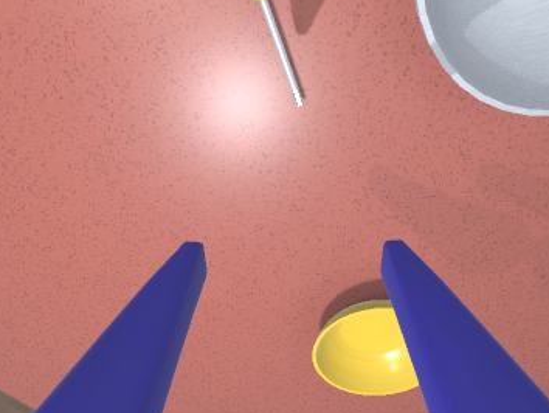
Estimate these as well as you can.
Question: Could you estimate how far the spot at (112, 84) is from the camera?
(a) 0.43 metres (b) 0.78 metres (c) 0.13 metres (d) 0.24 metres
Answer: d

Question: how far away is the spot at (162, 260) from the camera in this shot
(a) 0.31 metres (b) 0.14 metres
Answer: a

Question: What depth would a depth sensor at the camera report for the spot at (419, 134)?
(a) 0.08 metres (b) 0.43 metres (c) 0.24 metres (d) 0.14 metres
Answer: c

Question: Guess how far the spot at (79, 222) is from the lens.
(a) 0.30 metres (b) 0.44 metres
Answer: a

